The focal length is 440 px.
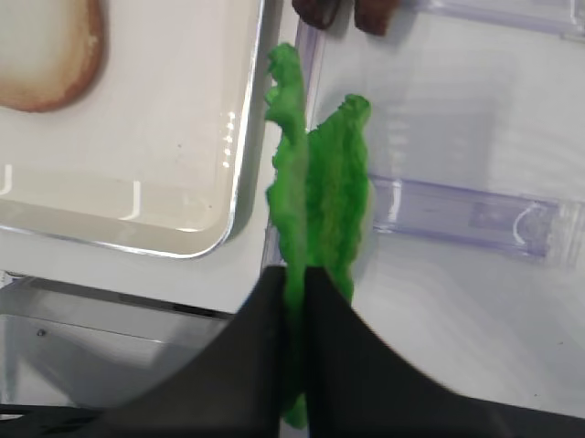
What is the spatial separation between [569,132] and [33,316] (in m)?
0.573

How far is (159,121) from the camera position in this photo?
26.5 cm

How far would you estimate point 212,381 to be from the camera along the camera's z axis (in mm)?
66

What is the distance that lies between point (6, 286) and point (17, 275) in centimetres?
30.5

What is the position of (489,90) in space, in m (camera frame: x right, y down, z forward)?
(0.109, -0.064, 0.252)

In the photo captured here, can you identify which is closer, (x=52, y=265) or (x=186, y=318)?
(x=52, y=265)

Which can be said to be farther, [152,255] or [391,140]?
[152,255]

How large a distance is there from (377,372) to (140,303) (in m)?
0.512

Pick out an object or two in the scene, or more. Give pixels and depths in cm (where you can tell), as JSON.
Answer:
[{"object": "frilly green lettuce leaf", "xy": [294, 163]}, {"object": "white tray", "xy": [234, 213], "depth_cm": 25.2}]

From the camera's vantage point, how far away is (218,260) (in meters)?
0.282

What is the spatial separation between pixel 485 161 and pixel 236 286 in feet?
0.554

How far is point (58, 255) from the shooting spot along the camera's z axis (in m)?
0.285

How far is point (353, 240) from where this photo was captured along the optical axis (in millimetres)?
146

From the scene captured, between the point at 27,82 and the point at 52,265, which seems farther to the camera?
the point at 52,265

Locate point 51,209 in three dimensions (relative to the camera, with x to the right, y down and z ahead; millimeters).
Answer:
(-150, 3, 277)

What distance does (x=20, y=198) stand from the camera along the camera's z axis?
0.278 meters

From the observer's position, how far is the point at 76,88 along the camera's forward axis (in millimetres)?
251

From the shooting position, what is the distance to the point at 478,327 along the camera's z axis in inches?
10.96
